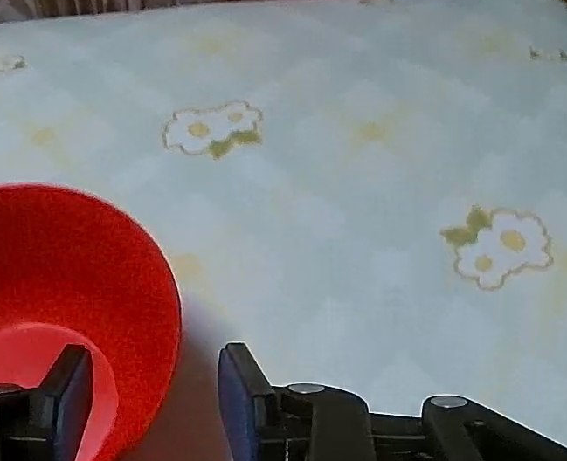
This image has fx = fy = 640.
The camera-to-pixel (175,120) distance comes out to 31 cm.
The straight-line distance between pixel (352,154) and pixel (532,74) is 12 cm.
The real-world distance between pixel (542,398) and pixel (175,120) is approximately 20 cm.
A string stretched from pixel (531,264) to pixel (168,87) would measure 19 cm.
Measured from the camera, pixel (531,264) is 25 cm away.
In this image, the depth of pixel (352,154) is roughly 29 cm.
